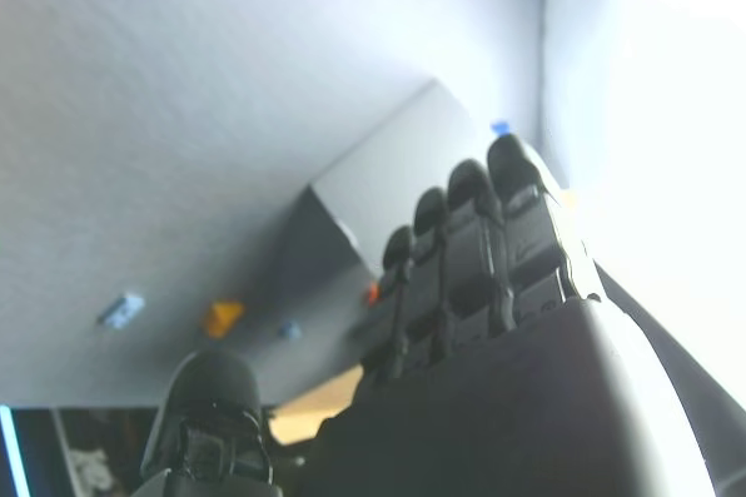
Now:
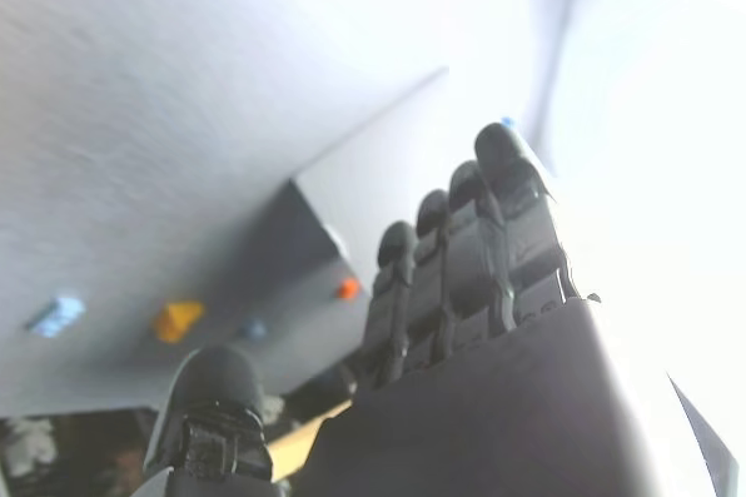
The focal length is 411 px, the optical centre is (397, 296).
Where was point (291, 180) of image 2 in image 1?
[309, 187]
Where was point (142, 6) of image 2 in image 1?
[178, 51]
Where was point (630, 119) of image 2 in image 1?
[619, 109]
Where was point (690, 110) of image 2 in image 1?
[668, 93]
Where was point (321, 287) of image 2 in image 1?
[348, 292]
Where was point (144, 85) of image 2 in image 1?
[184, 112]
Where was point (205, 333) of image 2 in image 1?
[248, 333]
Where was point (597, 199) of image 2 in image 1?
[605, 190]
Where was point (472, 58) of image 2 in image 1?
[461, 68]
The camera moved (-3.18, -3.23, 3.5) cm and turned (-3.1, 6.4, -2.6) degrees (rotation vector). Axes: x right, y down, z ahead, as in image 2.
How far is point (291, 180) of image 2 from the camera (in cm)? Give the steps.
Match in image 1: (309, 187)
Lens distortion: small
Corrected for the turn = (309, 187) rotated by (3.1, -6.4, 2.6) degrees = (264, 154)
Shift in x = 264 − 291 = -27 px
Pixels from centre = 264 − 397 = -133 px
Depth = (focal length × move right − pixels from centre × move ahead) ÷ shift = (411 × (-3.18) − (-133) × 3.5) ÷ (-27) = (-1306.98 − (-465.5)) ÷ (-27) = -841.48 ÷ (-27) = 31.2 cm
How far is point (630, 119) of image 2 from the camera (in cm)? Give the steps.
Match in image 1: (619, 109)
Lens distortion: small
Corrected for the turn = (619, 109) rotated by (3.1, -6.4, 2.6) degrees = (576, 101)
Shift in x = 576 − 630 = -54 px
Pixels from centre = 576 − 397 = 179 px
Depth = (focal length × move right − pixels from centre × move ahead) ÷ shift = (411 × (-3.18) − 179 × 3.5) ÷ (-54) = (-1306.98 − 626.5) ÷ (-54) = -1933.48 ÷ (-54) = 35.8 cm
